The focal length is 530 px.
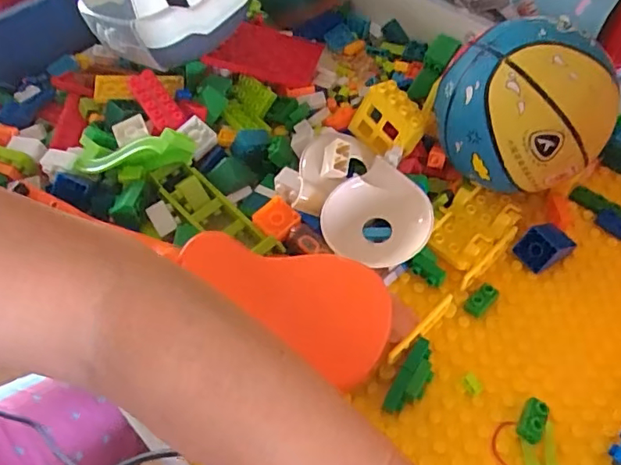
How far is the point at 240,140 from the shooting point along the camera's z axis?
580mm

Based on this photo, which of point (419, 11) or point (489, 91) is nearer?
point (489, 91)

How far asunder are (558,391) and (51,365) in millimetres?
358

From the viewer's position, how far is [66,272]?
8.53 inches

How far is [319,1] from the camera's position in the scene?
28.52 inches

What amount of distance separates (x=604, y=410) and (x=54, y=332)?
384mm

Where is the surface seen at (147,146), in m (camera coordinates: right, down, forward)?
(-0.150, -0.079, 0.491)

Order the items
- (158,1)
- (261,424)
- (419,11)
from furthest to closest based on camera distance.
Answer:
1. (419,11)
2. (158,1)
3. (261,424)

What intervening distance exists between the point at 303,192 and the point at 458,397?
0.220 metres

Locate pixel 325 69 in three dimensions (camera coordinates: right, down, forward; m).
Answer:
(0.019, -0.209, 0.684)

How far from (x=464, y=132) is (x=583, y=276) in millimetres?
168

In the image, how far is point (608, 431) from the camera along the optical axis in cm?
38.9

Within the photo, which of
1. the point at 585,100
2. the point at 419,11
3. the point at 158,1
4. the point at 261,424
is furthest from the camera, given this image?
the point at 419,11

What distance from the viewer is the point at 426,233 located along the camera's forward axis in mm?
446

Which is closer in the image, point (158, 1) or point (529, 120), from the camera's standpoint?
point (529, 120)

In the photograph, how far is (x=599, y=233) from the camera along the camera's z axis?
19.65 inches

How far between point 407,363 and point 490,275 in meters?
0.120

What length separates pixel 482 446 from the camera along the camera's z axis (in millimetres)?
385

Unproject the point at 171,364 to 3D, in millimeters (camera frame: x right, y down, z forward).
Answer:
(-57, 54, 218)

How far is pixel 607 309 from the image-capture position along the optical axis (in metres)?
0.450

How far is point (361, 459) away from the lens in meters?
0.220

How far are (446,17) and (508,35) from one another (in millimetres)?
251

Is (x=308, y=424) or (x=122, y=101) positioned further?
(x=122, y=101)
